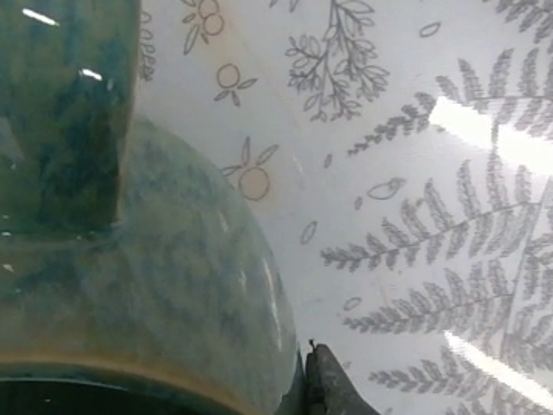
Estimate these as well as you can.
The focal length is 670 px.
- Pixel (463,377) is how far from the camera?
[a] 0.361 m
[b] 0.181 m
[c] 0.255 m
[d] 0.128 m
- [b] 0.181 m
- Work out whether pixel (56,369) or pixel (501,394) is the more distant one.
[a] pixel (56,369)
[b] pixel (501,394)
- [b] pixel (501,394)
- Quick one: depth of pixel (87,356)?
[a] 0.133 m
[b] 0.221 m
[c] 0.081 m
- [c] 0.081 m
